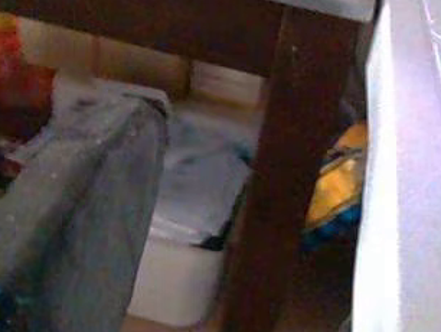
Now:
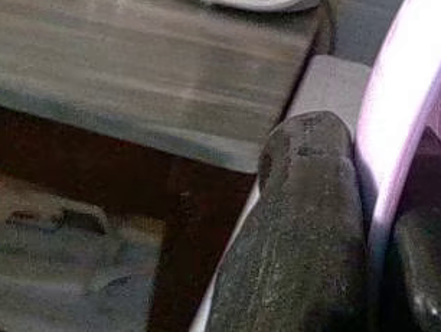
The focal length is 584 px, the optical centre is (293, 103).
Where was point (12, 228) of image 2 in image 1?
[78, 114]
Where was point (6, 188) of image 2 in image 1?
[68, 76]
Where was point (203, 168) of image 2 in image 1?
[312, 21]
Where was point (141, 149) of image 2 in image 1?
[249, 6]
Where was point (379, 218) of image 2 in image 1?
out of view
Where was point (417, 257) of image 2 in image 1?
on the gripper
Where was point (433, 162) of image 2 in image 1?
on the gripper
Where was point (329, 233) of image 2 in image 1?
on the gripper
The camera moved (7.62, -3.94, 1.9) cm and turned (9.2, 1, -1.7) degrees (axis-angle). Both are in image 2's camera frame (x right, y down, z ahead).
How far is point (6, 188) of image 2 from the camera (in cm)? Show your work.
In image 1: (68, 76)
Lens distortion: small
With the camera's turn undone = (68, 76) rotated by (-9.2, -1, 1.7) degrees = (55, 163)
Parallax in x = 55 - 6 = 49 px
Pixels from centre = 55 - 293 = -238 px
Depth = (focal length * move right - pixels from centre * move ahead) / parallax = (584 * 7.62 - (-238) * 1.9) / 49 = (4450.08 - (-452.2)) / 49 = 4902.28 / 49 = 100.0 cm
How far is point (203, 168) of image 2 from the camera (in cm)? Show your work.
In image 1: (312, 21)
Lens distortion: small
With the camera's turn undone = (312, 21) rotated by (-9.2, -1, 1.7) degrees = (303, 116)
Parallax in x = 303 - 203 = 100 px
Pixels from centre = 303 - 293 = 10 px
Depth = (focal length * move right - pixels from centre * move ahead) / parallax = (584 * 7.62 - 10 * 1.9) / 100 = (4450.08 - 19) / 100 = 4431.08 / 100 = 44.3 cm
